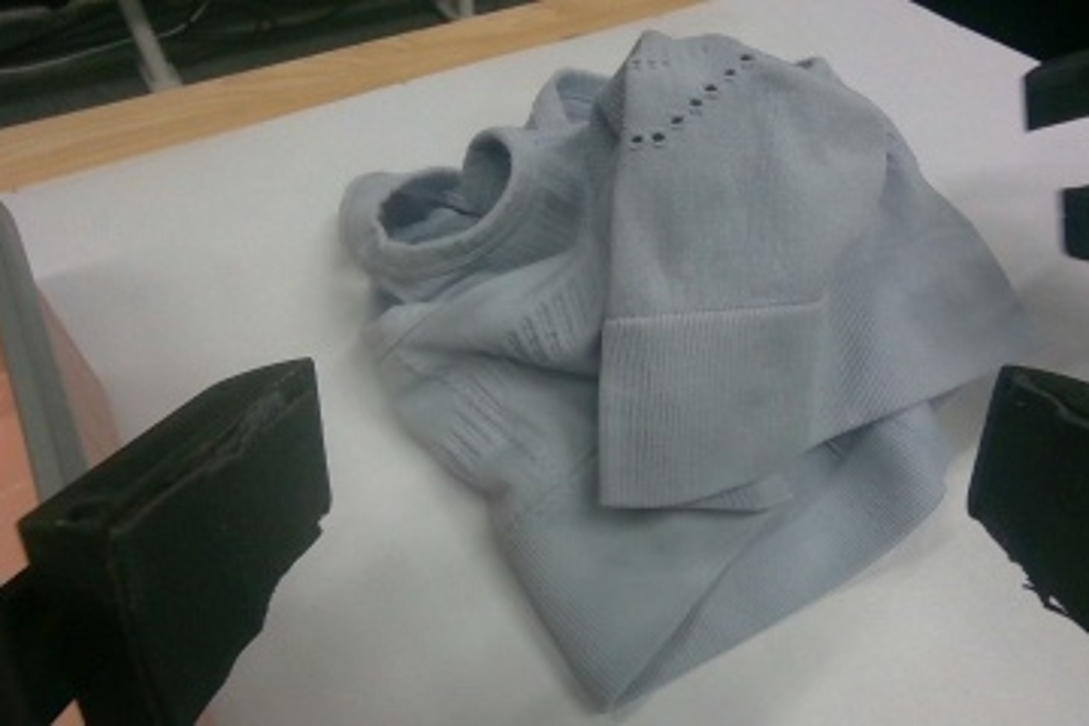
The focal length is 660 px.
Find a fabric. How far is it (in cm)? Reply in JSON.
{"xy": [691, 294], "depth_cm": 18.7}
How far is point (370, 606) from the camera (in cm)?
19.7
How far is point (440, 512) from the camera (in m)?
0.218
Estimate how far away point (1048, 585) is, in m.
0.075
